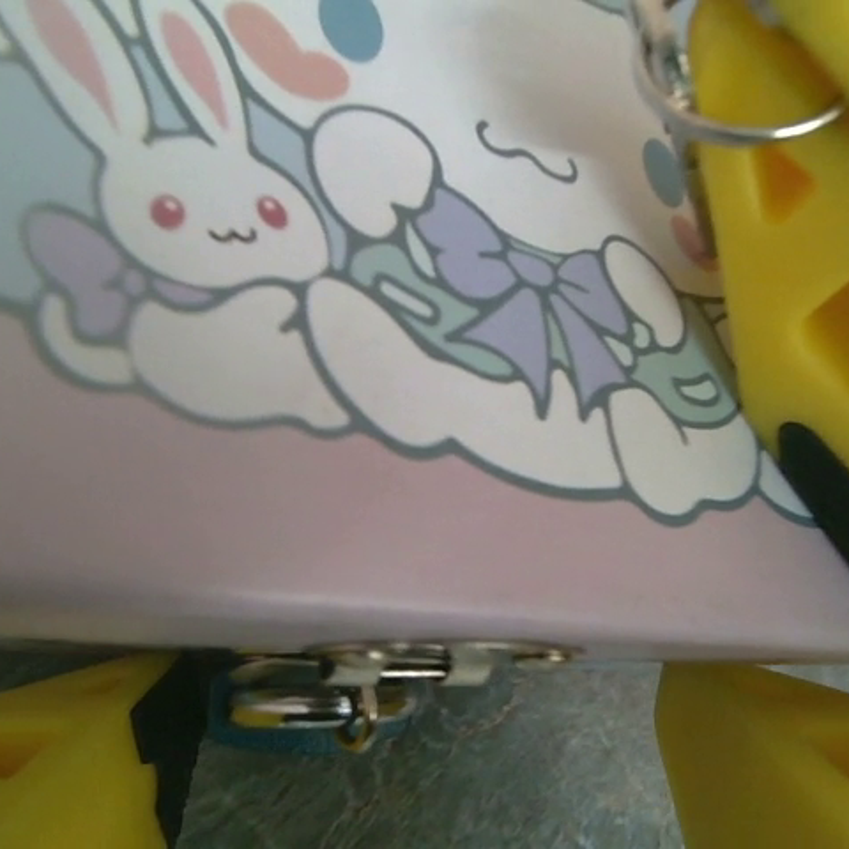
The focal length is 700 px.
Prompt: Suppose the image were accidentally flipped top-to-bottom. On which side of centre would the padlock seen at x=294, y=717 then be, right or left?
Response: Left.

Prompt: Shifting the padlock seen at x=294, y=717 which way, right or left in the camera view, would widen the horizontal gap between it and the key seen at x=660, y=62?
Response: Left.

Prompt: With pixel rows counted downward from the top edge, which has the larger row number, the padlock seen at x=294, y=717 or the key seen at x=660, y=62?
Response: The padlock.

